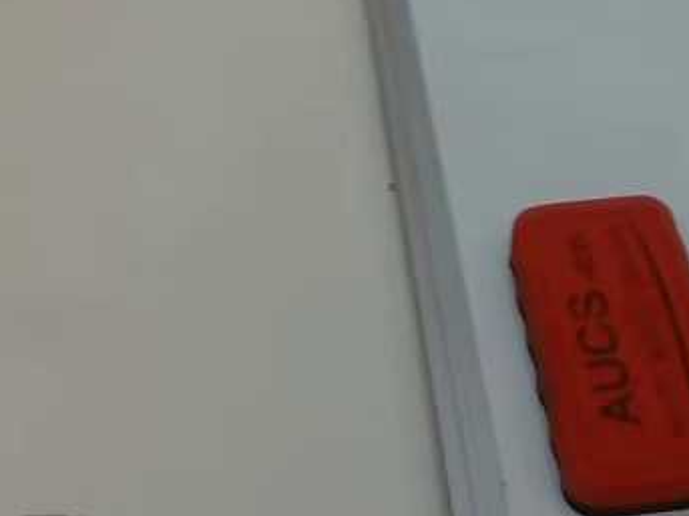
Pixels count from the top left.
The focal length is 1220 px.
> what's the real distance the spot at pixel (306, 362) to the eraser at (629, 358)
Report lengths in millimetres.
Best guess: 111 millimetres.
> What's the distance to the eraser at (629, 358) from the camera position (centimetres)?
39.2 centimetres, roughly.
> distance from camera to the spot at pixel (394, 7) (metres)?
Somewhere near 0.528 metres.
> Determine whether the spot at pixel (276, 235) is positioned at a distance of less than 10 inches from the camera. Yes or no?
No
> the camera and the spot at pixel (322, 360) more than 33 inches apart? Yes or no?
No
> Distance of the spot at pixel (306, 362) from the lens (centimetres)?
Around 42.5 centimetres.
